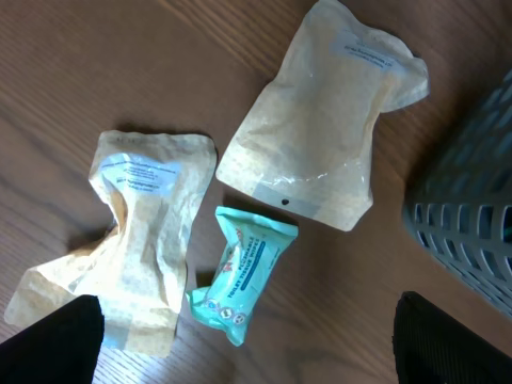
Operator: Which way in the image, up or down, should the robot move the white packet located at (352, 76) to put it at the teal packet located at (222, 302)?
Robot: Down.
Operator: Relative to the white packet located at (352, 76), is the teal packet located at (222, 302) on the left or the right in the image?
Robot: Left.
